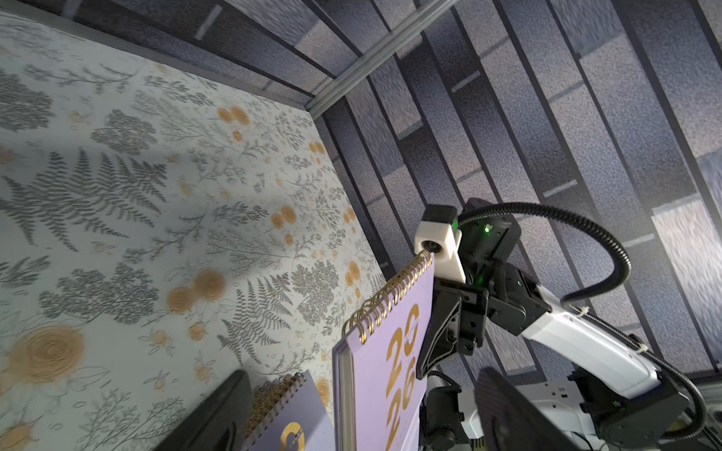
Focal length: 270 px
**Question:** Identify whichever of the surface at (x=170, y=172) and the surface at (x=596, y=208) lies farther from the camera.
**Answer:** The surface at (x=596, y=208).

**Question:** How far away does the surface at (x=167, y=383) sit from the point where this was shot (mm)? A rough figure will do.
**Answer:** Depth: 274 mm.

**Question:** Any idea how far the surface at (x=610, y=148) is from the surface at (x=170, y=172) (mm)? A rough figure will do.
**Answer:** My estimate is 858 mm.

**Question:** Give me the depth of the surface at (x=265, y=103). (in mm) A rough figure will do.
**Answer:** 624 mm or so.

